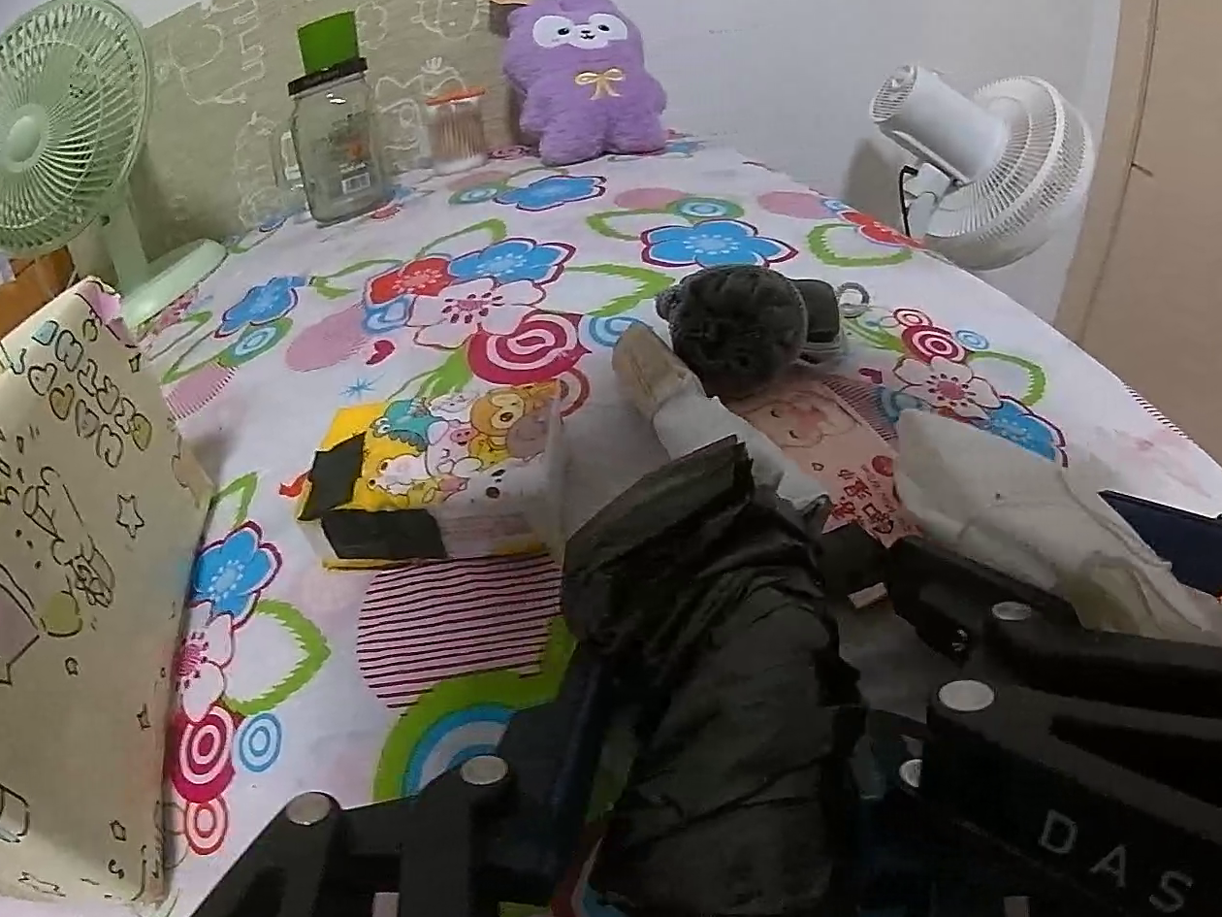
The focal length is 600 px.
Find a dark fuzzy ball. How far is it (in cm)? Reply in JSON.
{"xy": [735, 318], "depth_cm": 16.8}
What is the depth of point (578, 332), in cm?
23.4
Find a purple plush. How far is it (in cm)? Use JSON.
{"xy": [579, 60], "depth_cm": 41.6}
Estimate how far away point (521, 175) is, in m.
0.439
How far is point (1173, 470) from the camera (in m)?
0.177
